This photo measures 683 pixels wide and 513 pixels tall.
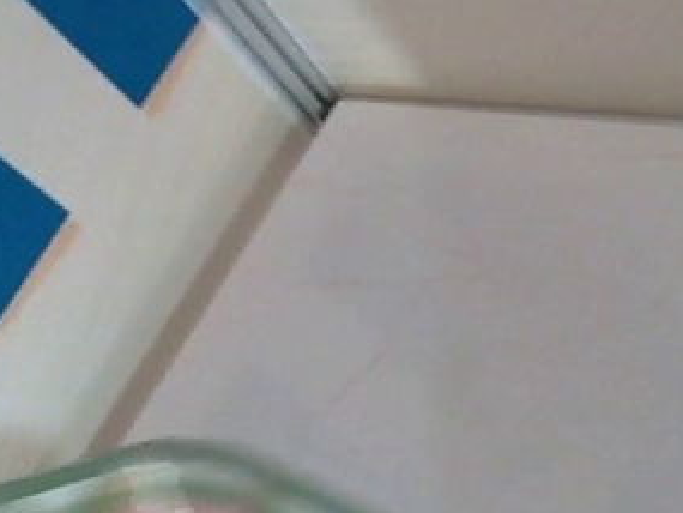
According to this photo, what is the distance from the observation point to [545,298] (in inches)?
24.80

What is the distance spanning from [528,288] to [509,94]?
0.620ft

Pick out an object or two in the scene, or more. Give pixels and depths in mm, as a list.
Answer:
- table [602,315]: 598 mm

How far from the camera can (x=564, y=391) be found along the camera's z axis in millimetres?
581

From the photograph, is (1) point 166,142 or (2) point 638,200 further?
(1) point 166,142

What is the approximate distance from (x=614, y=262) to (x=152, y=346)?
432mm

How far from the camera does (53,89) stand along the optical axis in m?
0.76

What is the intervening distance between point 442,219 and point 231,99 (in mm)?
258

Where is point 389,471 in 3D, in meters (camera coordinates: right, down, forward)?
(0.032, 0.143, 0.617)

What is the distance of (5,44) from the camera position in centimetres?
72.3

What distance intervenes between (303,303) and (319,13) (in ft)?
0.81

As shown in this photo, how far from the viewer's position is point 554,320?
24.29 inches

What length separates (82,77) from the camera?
770 millimetres

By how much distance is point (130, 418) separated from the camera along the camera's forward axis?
0.82m

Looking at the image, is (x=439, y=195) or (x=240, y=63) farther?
(x=240, y=63)

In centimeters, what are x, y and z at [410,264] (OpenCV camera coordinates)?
(5.1, 0.8, 71.5)

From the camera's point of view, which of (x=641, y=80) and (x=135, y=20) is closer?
(x=641, y=80)

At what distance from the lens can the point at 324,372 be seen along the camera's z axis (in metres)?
0.70
